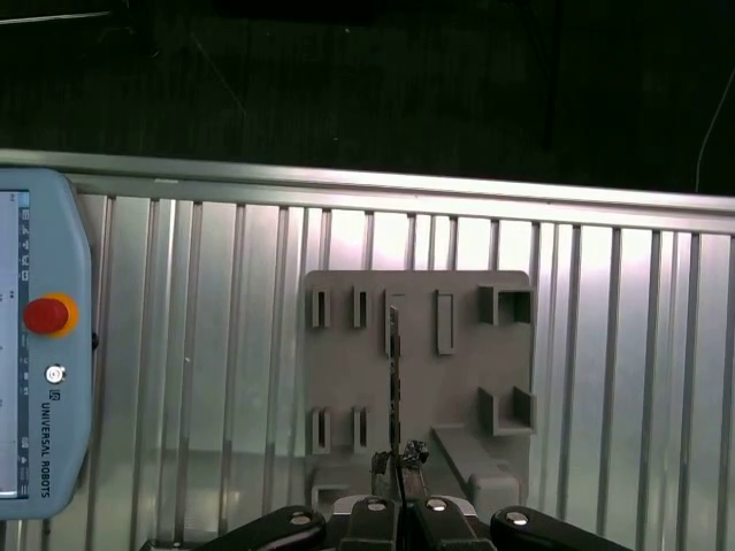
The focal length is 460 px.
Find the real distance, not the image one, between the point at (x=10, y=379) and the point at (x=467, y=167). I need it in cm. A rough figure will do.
around 112 centimeters
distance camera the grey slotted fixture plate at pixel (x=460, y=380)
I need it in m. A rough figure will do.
around 0.42 meters
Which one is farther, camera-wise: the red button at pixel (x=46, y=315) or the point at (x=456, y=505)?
the red button at pixel (x=46, y=315)
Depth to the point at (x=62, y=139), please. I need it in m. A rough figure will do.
around 1.21 meters
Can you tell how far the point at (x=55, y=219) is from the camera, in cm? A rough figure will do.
around 38 centimeters
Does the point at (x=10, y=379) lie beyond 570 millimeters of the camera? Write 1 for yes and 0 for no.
0
